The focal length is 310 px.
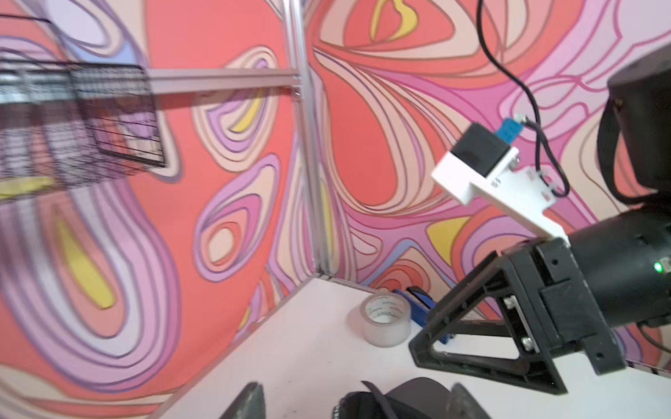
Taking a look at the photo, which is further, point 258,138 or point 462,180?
point 258,138

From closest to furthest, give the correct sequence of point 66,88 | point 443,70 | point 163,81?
point 66,88 < point 163,81 < point 443,70

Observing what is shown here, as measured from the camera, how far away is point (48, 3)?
1.276 feet

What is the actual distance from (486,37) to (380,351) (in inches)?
20.69

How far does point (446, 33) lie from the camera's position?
52.8cm

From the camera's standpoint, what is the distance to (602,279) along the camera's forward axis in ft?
0.513

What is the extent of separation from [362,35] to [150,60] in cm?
36.9

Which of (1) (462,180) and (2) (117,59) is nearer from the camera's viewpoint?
(1) (462,180)

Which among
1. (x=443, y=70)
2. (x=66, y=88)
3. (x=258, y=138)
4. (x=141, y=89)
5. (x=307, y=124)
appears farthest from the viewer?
(x=307, y=124)

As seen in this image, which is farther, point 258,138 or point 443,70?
point 258,138

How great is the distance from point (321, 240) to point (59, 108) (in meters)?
0.565

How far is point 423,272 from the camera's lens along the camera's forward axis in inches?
27.51

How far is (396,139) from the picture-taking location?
25.12 inches

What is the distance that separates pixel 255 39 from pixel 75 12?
0.288 metres

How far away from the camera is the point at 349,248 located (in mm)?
806

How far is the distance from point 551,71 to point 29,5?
26.70 inches

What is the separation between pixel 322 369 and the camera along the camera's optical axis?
52.2 cm

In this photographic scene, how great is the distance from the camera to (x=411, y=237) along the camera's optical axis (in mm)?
688

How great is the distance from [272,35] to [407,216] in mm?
456

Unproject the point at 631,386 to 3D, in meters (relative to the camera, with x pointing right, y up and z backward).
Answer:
(0.440, -0.247, -0.422)

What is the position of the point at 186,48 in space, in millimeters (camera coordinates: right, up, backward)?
(-238, 241, -523)

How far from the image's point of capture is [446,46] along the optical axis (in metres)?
0.534

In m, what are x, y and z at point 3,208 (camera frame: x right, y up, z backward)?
(-0.374, -0.001, -0.369)
